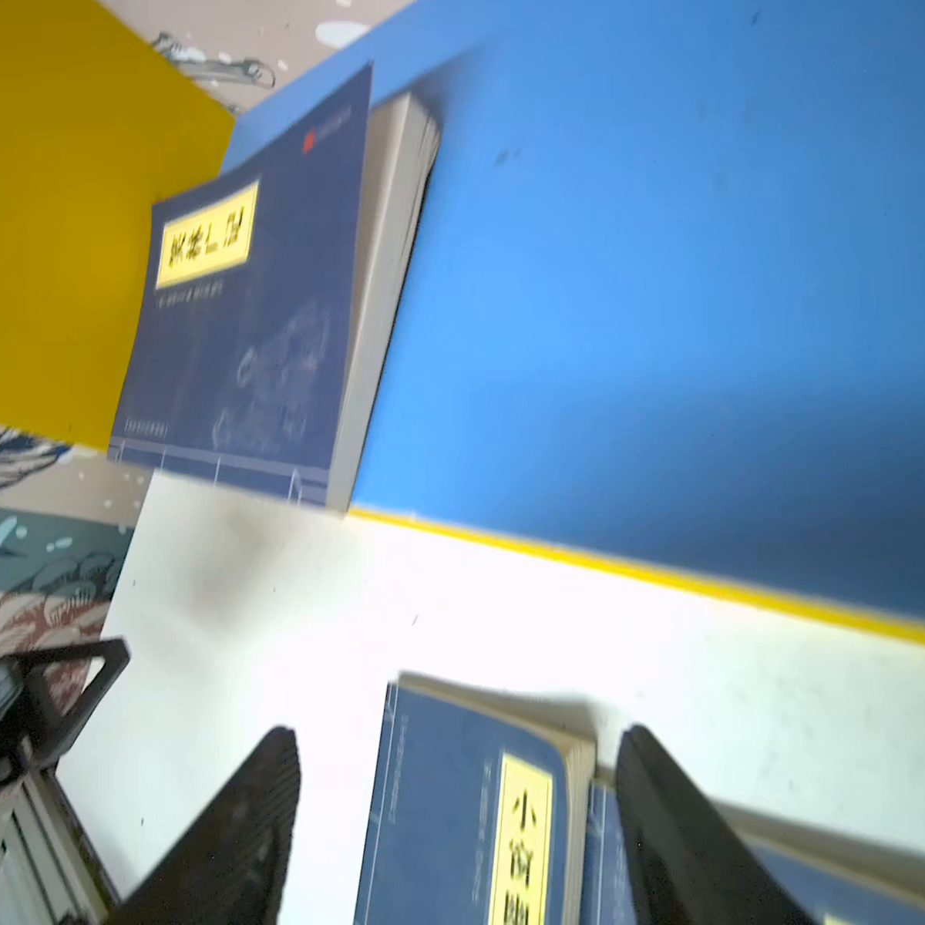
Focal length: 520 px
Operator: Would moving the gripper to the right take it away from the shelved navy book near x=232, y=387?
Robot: yes
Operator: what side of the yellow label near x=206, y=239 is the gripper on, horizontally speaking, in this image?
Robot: right
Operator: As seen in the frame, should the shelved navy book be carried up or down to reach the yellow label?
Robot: up
